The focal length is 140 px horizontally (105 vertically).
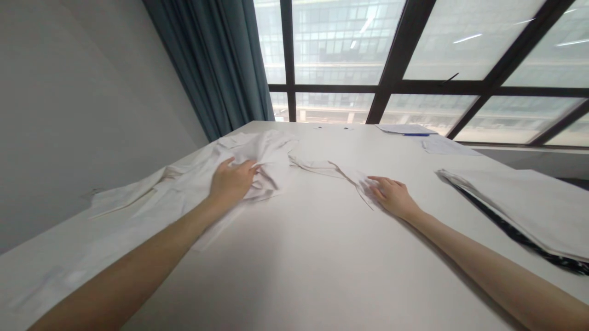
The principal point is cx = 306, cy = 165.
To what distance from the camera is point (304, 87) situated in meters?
1.282

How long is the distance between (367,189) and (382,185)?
5.4 cm

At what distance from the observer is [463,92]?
46.96 inches

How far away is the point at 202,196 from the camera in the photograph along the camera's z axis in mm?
289

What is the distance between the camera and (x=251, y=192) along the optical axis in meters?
0.314

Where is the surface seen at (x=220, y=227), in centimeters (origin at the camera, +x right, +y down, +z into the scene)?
(-17.8, 17.0, 29.8)

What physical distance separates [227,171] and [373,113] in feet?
4.914

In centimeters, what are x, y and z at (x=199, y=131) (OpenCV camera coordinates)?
(-97.3, -41.3, 130.6)

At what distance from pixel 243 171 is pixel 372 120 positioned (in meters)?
1.477

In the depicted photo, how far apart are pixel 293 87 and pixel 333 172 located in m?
1.216

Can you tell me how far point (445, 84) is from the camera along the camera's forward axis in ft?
3.884

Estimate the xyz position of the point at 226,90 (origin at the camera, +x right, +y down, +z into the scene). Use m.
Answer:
(-0.637, -0.795, 1.150)

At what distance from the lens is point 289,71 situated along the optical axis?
46.66 inches

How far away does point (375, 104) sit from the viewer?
130.8cm

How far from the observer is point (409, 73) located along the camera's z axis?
1133 mm

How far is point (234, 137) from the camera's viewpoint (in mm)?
589
